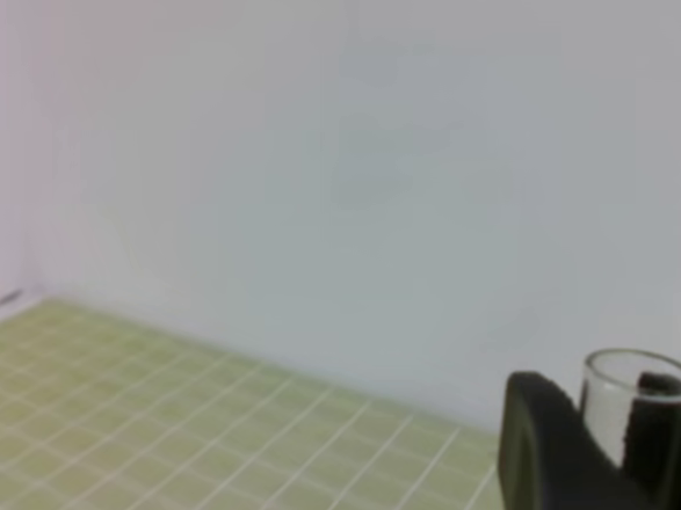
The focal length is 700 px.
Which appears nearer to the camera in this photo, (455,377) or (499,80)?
(499,80)

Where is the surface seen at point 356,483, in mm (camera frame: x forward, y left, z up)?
(606, -14, -198)

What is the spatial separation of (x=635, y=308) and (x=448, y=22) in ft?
0.908

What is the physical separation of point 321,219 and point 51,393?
34.8 cm

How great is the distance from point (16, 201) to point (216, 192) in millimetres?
367

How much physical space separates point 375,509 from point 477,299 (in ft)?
0.678

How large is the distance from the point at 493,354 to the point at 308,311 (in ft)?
0.681

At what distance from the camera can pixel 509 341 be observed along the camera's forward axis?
64.1 centimetres

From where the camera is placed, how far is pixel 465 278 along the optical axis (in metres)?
0.647

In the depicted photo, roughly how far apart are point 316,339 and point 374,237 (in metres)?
0.147

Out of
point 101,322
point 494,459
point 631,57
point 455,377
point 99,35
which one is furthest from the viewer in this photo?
point 101,322

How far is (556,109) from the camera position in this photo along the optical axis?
56.2 cm

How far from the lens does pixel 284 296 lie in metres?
0.770

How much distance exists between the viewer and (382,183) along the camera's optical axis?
2.177ft

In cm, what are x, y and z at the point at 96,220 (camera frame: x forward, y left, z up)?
(90.0, 31.1, 4.4)

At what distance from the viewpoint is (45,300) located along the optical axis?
0.995 meters

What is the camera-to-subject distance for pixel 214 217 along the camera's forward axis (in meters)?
0.791

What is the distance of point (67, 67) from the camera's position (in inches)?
33.26

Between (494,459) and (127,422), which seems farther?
(127,422)

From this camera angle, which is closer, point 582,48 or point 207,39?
point 582,48

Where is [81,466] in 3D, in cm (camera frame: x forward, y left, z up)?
(63.0, 23.3, -19.1)

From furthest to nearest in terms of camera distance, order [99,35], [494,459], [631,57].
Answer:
[99,35] > [494,459] > [631,57]

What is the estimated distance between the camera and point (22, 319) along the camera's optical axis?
938 mm
